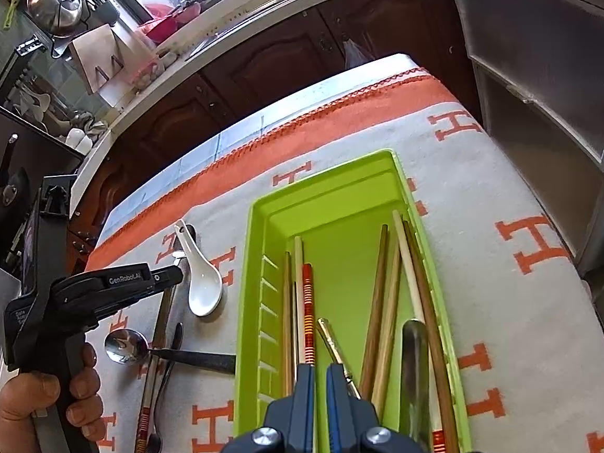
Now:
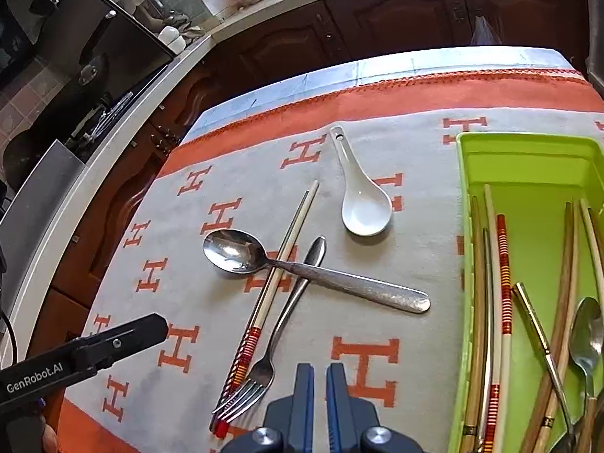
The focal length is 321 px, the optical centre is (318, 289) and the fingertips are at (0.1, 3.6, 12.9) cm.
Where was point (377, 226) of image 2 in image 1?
[211, 305]
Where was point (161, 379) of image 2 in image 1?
out of view
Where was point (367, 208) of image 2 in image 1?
[207, 289]
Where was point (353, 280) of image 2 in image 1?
[199, 356]
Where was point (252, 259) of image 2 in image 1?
[134, 352]
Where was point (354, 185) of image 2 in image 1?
[196, 271]
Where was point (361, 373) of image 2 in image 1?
[211, 433]
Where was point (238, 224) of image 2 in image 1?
[130, 321]
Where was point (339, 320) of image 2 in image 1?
[195, 392]
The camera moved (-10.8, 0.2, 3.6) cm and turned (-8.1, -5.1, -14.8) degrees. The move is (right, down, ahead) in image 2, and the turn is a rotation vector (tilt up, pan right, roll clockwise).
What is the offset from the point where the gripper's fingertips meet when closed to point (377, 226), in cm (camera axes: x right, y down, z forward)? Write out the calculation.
Match in image 1: (211, 305)
Lens distortion: small
Without the rotation = (211, 305) rotated by (8.1, 5.1, 14.8) degrees = (246, 236)
Shift in x = 246 − 377 = -131 px
Pixels from centre = 246 − 318 = -72 px
Depth = (focal length × move right − pixels from centre × move ahead) ÷ shift = (321 × (-10.8) − (-72) × 3.6) ÷ (-131) = (-3466.8 − (-259.2)) ÷ (-131) = -3207.6 ÷ (-131) = 24.5 cm
Right of the camera = (x − centre x) × depth ÷ focal length = (377 − 318) × 24.5 ÷ 321 = 4.5 cm
Down from the camera = (y − centre y) × depth ÷ focal length = (226 − 289) × 24.5 ÷ 321 = -4.8 cm
From the fingertips = (right, down, depth) − fingertips = (4.5, -4.8, 24.5) − (0.1, 3.6, 12.9) = (4.4, -8.4, 11.6) cm
Would the fingertips close on that exact spot? no
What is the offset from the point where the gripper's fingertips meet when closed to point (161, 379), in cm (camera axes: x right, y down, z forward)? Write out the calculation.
Match in image 1: out of view, so can't triangulate
Depth by eye ≈ 26.3 cm
Right of the camera ≈ -14.5 cm
Down from the camera ≈ 8.4 cm
From the fingertips = (right, down, depth) − fingertips = (-14.5, 8.4, 26.3) − (0.1, 3.6, 12.9) = (-14.6, 4.8, 13.4) cm
Would the fingertips close on that exact spot? no
